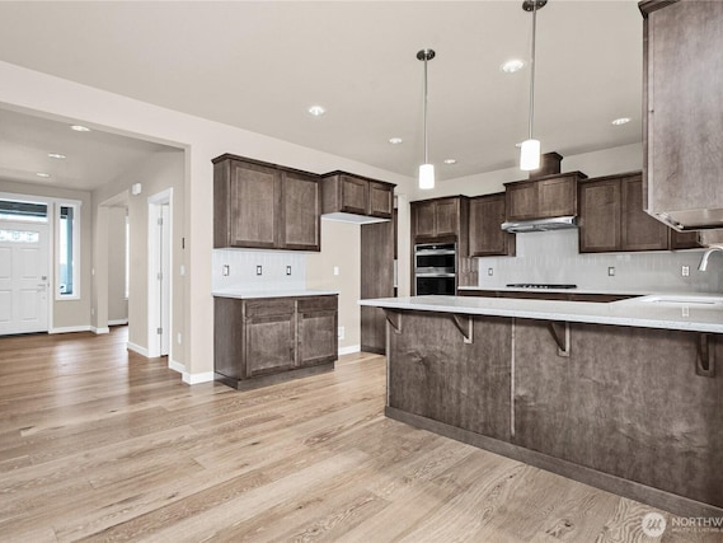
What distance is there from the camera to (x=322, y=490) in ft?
6.89

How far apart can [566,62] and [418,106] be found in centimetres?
124

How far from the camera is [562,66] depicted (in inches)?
122

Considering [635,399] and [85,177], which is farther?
[85,177]

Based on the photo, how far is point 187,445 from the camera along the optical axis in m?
2.61

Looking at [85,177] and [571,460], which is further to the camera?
[85,177]

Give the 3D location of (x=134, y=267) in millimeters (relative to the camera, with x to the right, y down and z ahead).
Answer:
(-3233, -53, 5725)

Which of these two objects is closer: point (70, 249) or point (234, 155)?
point (234, 155)

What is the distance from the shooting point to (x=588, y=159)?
5326 mm

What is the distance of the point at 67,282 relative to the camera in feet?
25.1

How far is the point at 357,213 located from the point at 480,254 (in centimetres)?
210

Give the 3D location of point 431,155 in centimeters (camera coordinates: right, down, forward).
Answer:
(91, -151, 536)

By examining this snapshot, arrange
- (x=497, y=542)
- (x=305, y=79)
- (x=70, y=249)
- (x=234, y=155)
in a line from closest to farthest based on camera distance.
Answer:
1. (x=497, y=542)
2. (x=305, y=79)
3. (x=234, y=155)
4. (x=70, y=249)

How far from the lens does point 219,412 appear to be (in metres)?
3.23

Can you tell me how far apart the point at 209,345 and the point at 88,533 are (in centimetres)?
252

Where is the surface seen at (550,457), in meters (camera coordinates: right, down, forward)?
(1.06, 1.04, 2.32)

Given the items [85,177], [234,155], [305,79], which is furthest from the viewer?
[85,177]

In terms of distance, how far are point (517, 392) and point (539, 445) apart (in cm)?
31

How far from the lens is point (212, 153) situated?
419 cm

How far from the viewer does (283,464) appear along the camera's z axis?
2372 mm

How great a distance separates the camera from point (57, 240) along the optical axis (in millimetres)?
7468

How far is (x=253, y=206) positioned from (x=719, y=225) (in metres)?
3.64

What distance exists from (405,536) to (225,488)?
3.15ft
